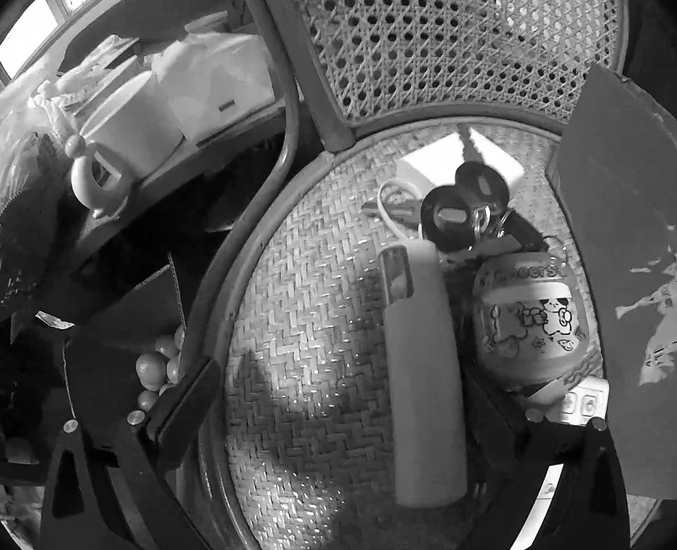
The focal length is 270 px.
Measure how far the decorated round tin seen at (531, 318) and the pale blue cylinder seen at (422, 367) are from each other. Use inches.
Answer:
1.9 inches
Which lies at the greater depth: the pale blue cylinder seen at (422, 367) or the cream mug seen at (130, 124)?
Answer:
the cream mug
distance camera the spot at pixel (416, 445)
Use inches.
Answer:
3.0 inches
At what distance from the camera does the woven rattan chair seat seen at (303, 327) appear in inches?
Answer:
5.4 inches
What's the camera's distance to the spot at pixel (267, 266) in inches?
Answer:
6.3 inches
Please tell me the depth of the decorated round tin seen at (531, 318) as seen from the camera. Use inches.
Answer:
3.4 inches
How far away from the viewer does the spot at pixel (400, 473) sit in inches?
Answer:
3.0 inches
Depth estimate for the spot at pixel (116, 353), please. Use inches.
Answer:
17.1 inches
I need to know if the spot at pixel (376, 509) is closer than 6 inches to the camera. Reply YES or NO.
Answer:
YES
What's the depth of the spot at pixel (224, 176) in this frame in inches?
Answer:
16.4 inches
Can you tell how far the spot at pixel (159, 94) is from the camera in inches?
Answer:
6.5 inches
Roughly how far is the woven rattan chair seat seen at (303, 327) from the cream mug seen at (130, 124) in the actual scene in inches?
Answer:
9.1 inches
